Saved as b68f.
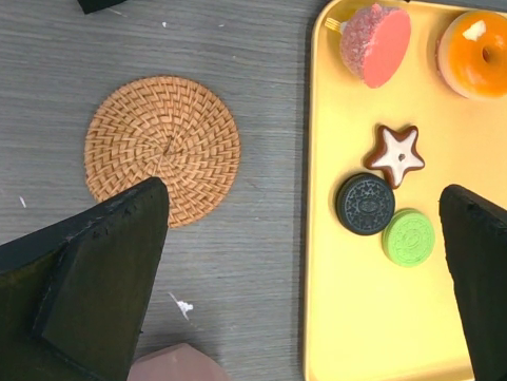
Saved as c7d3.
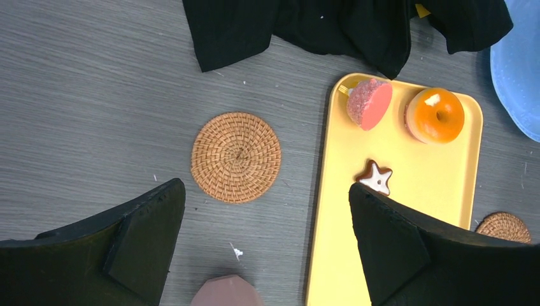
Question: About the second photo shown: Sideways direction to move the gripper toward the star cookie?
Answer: right

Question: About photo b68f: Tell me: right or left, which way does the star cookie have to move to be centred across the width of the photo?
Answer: left

